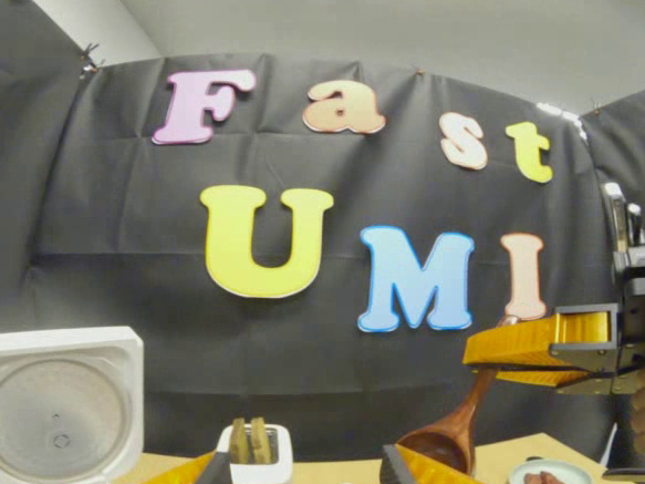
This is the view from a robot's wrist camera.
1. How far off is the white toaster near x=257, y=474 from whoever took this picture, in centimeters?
43.9 cm.
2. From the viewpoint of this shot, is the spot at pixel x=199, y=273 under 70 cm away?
Nope.
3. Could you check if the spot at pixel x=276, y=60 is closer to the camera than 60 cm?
Nope.
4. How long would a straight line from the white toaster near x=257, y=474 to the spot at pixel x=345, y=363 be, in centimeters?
50.1 cm.
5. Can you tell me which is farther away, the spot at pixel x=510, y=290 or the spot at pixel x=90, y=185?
The spot at pixel x=510, y=290.
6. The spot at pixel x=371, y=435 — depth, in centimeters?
87.2 cm.
